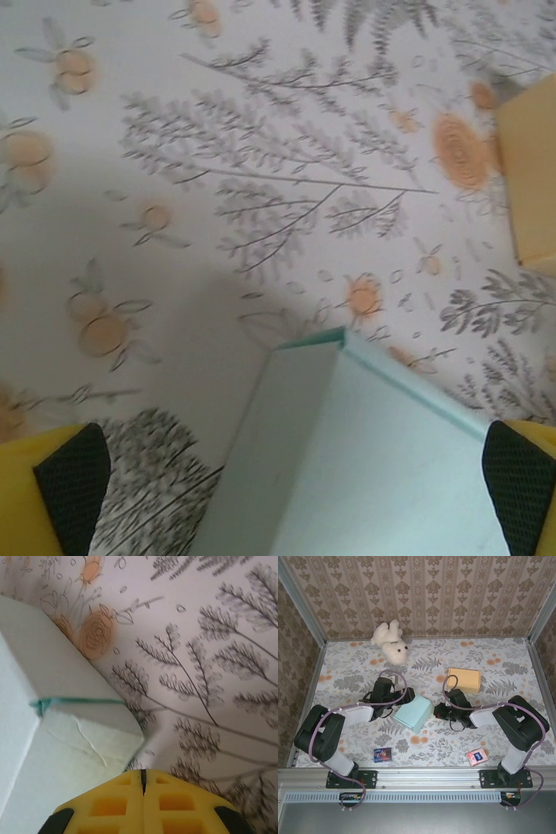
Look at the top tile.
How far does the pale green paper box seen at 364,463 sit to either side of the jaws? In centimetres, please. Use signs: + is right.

1.9

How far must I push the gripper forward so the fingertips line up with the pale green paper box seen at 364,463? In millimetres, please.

16

